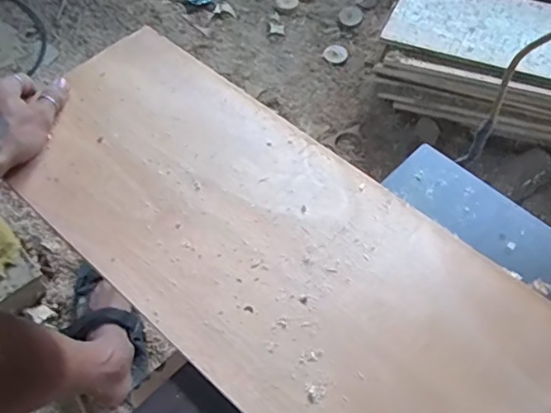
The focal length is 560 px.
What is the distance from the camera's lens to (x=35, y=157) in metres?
0.527

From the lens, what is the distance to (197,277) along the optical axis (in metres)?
0.458

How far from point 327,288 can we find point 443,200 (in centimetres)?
15.2

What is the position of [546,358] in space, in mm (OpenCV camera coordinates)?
(207, 117, 423)

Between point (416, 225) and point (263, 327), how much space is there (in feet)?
0.539

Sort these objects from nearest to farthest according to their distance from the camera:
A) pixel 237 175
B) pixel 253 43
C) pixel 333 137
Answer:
pixel 237 175 → pixel 333 137 → pixel 253 43

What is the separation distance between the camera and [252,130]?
0.549 m

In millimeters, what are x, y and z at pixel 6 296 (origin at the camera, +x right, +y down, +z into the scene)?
(-422, 140, 875)

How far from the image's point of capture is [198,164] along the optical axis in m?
0.523

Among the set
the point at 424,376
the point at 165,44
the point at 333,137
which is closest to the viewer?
the point at 424,376

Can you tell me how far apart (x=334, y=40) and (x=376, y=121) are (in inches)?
10.81

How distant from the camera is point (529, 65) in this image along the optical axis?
103.3 cm

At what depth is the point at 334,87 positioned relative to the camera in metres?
1.232

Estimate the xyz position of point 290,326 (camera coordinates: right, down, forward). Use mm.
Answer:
(12, 94, 436)

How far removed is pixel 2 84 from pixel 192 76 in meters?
0.181

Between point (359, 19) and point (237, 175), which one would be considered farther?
point (359, 19)

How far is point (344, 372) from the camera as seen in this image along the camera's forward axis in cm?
41.6

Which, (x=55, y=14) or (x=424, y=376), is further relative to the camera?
(x=55, y=14)

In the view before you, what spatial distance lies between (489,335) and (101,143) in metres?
0.389

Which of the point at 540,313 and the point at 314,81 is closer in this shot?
the point at 540,313

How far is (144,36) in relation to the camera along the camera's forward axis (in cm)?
62.7

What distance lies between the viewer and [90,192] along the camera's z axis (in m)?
0.509

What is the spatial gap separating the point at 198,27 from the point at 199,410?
1.089 meters
